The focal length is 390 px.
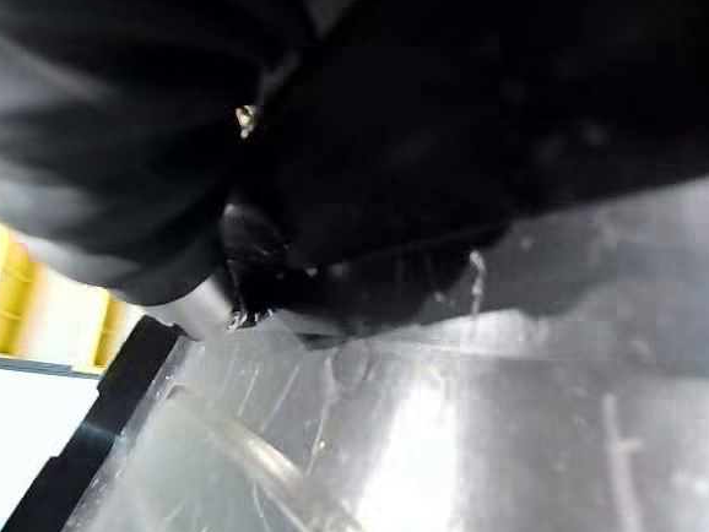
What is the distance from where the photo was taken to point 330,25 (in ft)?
0.26

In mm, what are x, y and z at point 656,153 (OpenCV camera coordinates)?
(60, -22, 83)

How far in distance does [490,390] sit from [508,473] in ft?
0.06

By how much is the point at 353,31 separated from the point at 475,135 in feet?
0.12

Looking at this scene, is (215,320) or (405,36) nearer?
(405,36)

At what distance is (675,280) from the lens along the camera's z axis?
0.243 feet

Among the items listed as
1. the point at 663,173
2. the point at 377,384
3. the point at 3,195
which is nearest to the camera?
the point at 3,195

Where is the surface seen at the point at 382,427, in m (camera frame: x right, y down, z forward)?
(0.007, 0.044, 0.104)

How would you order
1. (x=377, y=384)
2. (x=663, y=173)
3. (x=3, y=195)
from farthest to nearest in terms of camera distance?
(x=377, y=384) > (x=663, y=173) > (x=3, y=195)

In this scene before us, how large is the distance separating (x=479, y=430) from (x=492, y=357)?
0.055 feet

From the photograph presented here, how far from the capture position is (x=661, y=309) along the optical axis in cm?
7.4

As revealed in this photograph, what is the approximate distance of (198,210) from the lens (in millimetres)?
84

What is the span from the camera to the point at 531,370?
8.4 cm

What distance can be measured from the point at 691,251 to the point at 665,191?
0.01 m

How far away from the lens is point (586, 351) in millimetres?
79

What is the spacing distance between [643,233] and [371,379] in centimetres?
7.2

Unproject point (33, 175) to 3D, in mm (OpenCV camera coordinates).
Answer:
(-50, -14, 57)

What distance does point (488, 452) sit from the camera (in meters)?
0.08

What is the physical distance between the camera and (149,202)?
0.07m

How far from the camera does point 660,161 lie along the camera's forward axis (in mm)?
84

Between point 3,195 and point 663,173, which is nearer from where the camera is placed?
point 3,195

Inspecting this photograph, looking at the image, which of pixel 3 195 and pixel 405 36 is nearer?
pixel 3 195

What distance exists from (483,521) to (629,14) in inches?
3.79
